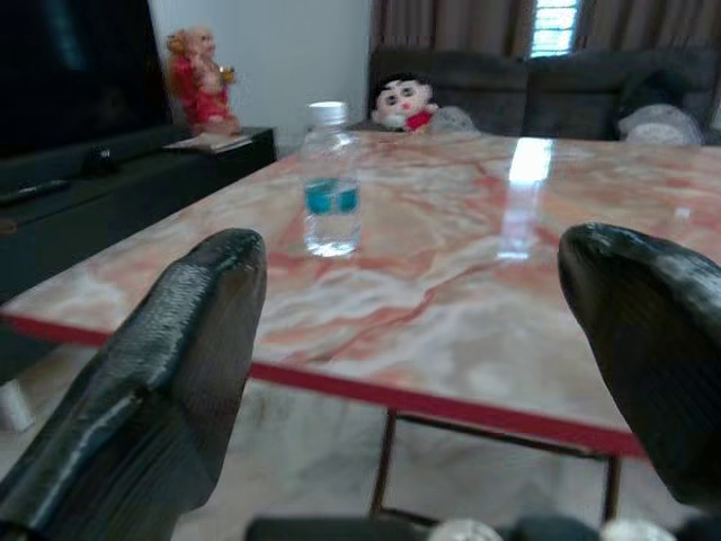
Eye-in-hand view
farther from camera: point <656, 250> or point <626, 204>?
Point <626, 204> is the more distant one.
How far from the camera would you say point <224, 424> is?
Looks like 74 mm.
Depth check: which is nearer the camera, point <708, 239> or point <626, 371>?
It looks like point <626, 371> is nearer.
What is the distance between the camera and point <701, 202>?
Somewhere near 558 mm.
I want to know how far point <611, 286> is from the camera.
Around 80 mm.
